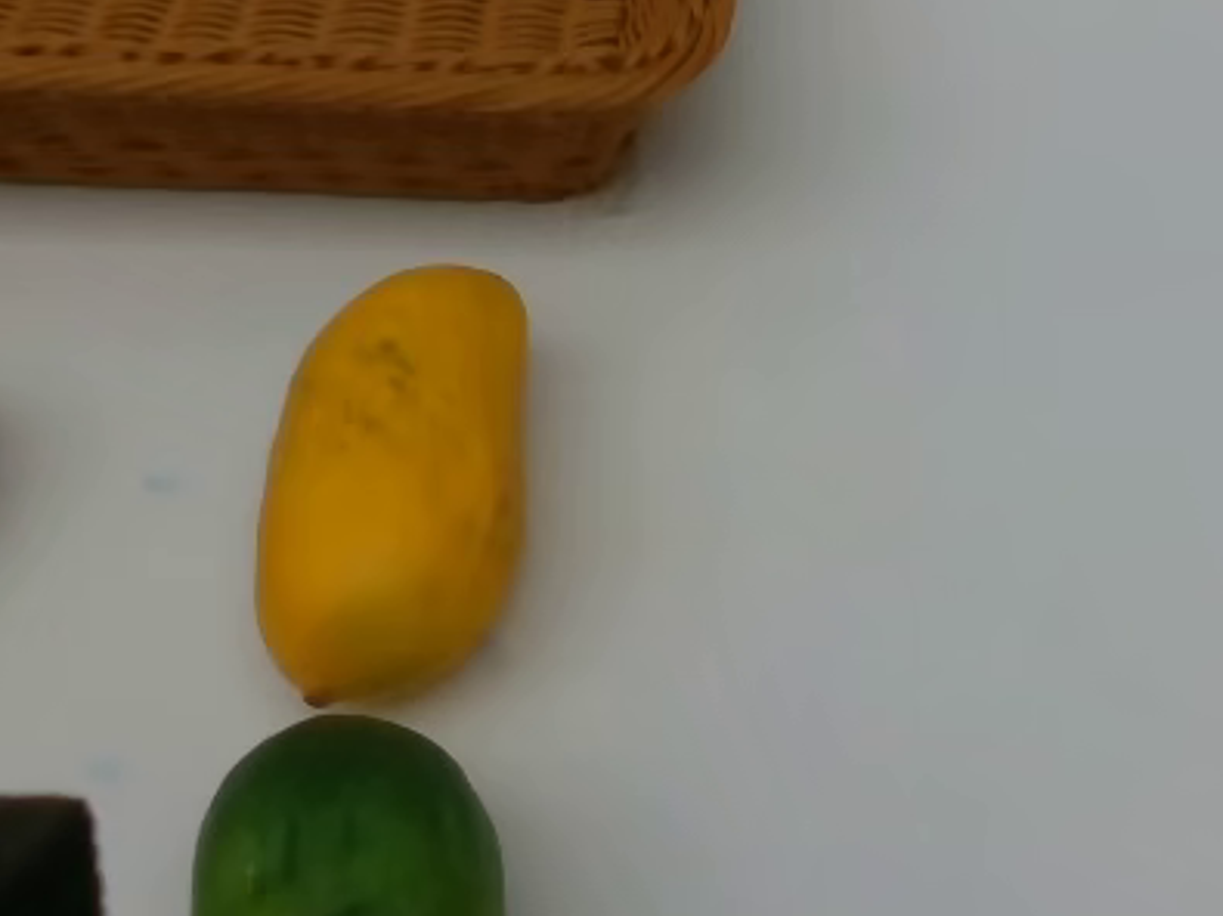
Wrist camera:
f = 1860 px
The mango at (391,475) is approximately 0.058 m in width.
